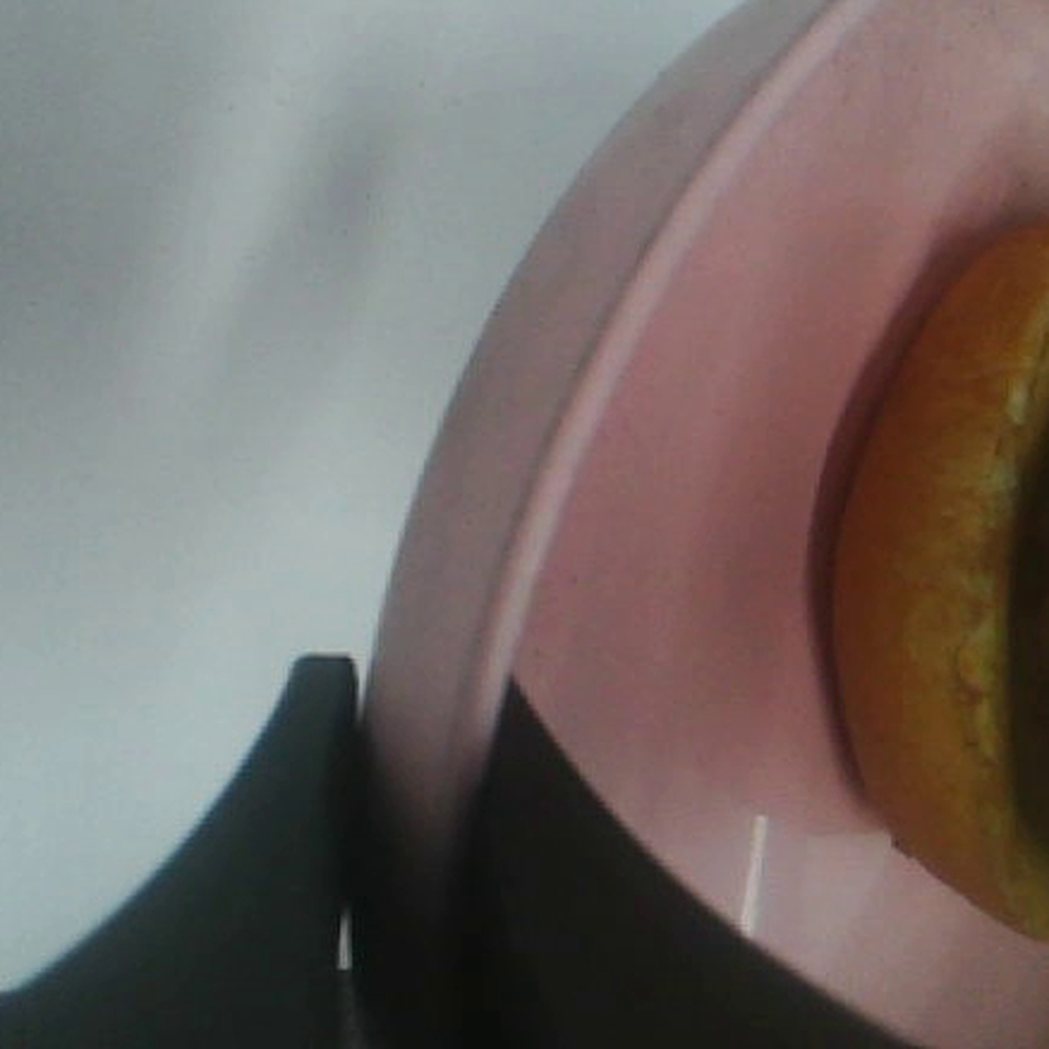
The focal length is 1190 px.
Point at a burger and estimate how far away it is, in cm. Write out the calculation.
Location: (995, 595)
Edges: (991, 250), (991, 913)
Size in pixels = 913 − 250 = 663 px
Actual size ≈ 8.2 cm
Depth = focal length × actual size ÷ size in pixels = 1190 × 8.2 ÷ 663 = 14.7 cm
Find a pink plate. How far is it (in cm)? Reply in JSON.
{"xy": [674, 501], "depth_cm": 13.9}
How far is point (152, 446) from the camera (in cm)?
23.5
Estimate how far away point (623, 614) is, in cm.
13.6
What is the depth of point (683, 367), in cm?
13.5
